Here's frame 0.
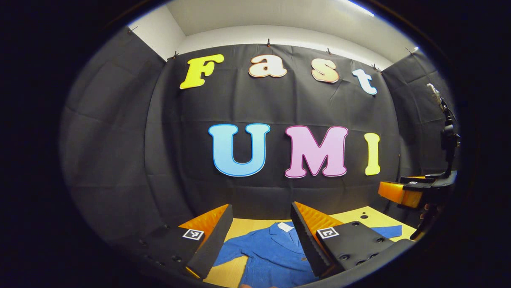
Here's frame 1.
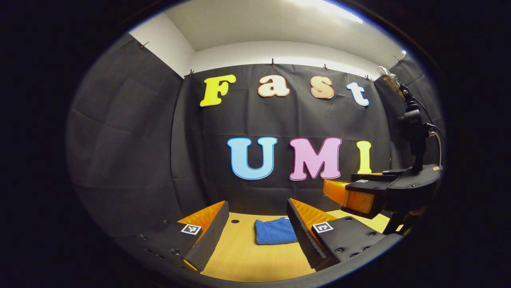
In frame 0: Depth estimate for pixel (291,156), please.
0.662 metres
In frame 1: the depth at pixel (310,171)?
0.794 metres
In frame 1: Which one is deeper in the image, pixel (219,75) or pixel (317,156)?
Pixel (219,75)
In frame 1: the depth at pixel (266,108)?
0.877 metres
